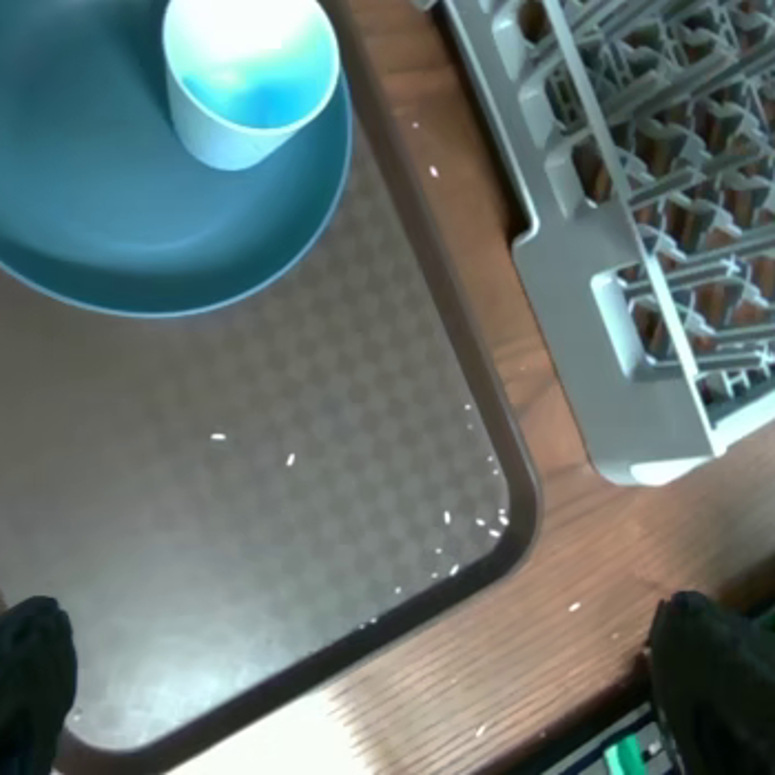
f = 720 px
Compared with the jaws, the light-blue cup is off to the left.
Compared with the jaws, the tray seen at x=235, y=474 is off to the left.
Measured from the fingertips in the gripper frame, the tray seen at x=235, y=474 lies 65 millimeters left, 143 millimeters down and 251 millimeters forward.
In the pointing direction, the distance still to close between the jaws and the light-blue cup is 304 millimeters.
